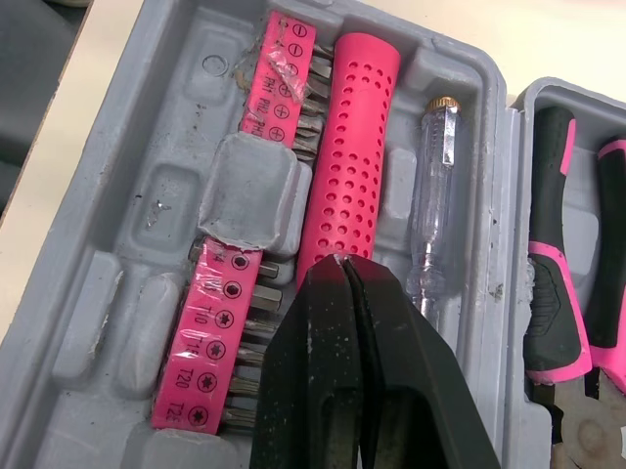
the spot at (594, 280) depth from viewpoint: 137 mm
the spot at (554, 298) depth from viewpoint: 123 mm
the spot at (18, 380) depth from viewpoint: 87 mm
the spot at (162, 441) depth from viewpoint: 90 mm
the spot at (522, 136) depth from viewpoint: 134 mm
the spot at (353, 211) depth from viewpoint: 113 mm
